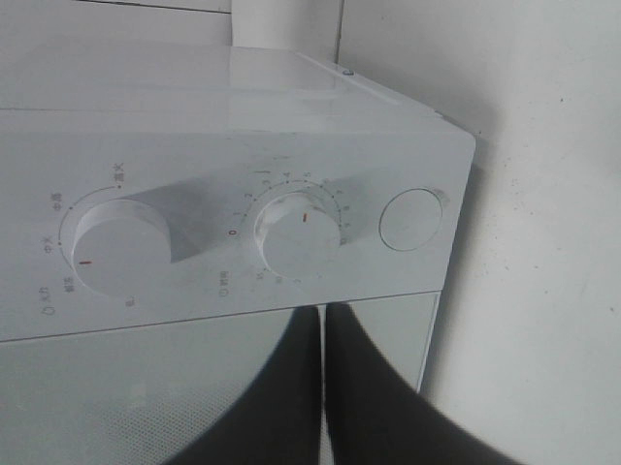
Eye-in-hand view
I want to know how far the spot at <520, 104> is from the camera. Answer in centimetres. Roughly is fine. Answer in JSON. -> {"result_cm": 23}
Judging from the image, how far is the spot at <577, 356> from the spot at <346, 197> (centimetres)? Roughly is fine. Answer in JSON. -> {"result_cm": 12}
How far does the spot at <39, 16> lie from the point of view of this shot (centimetres)? Roughly is fine. Answer in JSON. -> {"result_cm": 75}
Estimate the true distance between the spot at <40, 440> and the spot at <39, 16>. Answer in centimetres. Roughly is fine. Answer in JSON. -> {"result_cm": 72}
Of the spot at <577, 356> and the spot at <40, 440>, which has the smaller depth? Answer in JSON. -> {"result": "spot at <577, 356>"}
